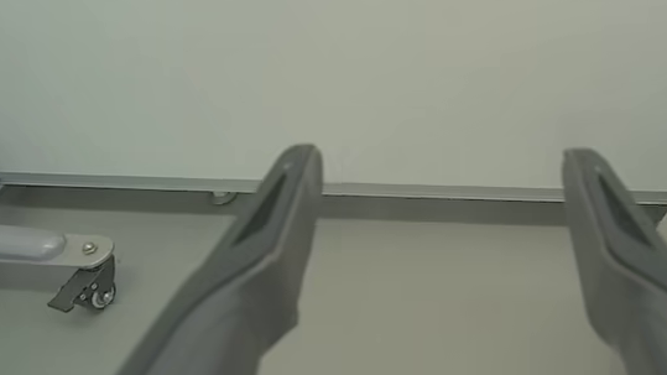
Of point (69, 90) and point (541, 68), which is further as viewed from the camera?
point (69, 90)

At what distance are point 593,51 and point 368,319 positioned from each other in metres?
0.376

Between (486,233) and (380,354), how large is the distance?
0.211 meters

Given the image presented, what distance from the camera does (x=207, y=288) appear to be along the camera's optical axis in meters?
0.086

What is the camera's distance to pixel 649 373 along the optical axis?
0.069m

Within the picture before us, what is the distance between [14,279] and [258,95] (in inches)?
15.08

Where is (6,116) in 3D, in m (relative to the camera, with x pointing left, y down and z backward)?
(0.397, -0.089, -0.795)

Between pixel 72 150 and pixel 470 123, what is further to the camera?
pixel 72 150

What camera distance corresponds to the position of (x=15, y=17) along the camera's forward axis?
0.694m

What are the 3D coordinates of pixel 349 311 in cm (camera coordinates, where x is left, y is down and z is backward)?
(-2.1, 13.8, -70.7)

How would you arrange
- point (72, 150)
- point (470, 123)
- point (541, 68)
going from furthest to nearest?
point (72, 150) → point (470, 123) → point (541, 68)

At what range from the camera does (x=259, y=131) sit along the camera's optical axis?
28.72 inches

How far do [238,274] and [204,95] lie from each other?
0.648m

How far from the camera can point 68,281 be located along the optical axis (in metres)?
0.737

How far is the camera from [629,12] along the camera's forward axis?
1.762 feet

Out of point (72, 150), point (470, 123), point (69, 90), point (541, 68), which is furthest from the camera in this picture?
point (72, 150)

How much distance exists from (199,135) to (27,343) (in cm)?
29.6

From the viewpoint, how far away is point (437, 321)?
26.60 inches

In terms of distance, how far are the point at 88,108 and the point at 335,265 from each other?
1.148 ft

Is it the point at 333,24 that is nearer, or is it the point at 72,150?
the point at 333,24

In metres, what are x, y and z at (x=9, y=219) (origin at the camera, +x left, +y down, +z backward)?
(0.447, 0.042, -0.922)

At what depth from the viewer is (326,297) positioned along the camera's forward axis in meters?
0.727

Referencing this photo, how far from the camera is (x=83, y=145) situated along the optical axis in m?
0.801
